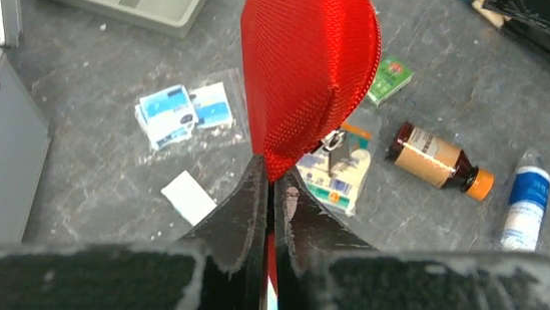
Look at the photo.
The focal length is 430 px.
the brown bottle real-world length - 0.098 m
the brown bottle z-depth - 0.412 m
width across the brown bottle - 0.042 m
